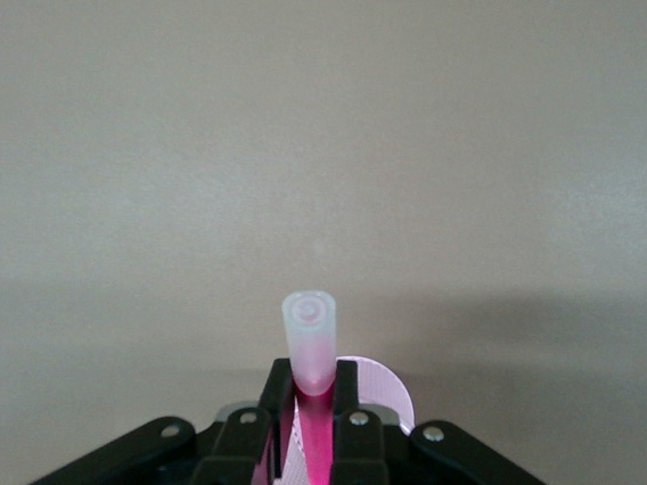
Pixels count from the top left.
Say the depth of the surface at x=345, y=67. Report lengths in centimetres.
30.2

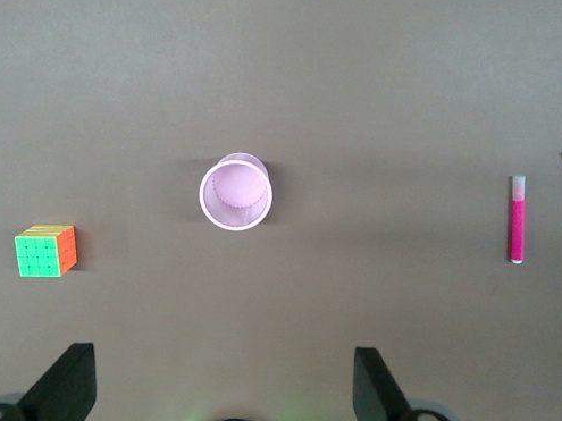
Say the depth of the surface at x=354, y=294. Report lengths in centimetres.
69.0

